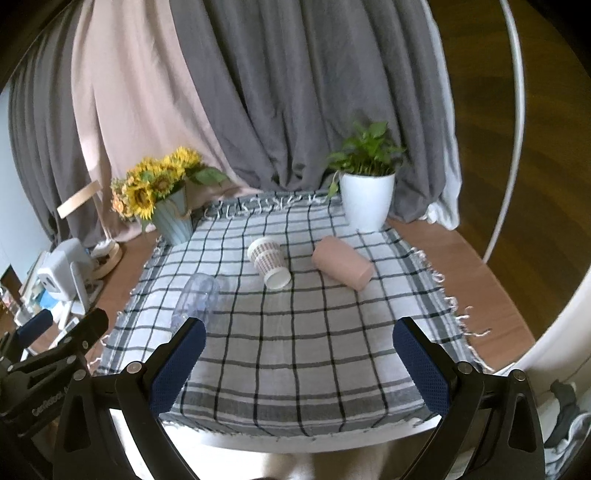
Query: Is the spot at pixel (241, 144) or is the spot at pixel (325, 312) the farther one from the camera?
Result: spot at pixel (241, 144)
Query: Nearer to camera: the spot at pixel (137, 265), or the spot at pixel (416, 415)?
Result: spot at pixel (416, 415)
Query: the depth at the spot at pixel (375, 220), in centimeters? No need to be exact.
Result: 55
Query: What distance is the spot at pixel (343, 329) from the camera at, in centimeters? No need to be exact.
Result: 35
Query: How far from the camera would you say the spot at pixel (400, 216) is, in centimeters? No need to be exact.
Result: 60
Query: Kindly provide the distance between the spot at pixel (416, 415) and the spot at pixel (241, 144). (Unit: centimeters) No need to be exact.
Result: 74
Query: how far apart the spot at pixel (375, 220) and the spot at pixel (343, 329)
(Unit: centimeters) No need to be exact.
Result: 30
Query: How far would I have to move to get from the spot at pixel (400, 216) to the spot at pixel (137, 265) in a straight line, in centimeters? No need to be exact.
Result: 80
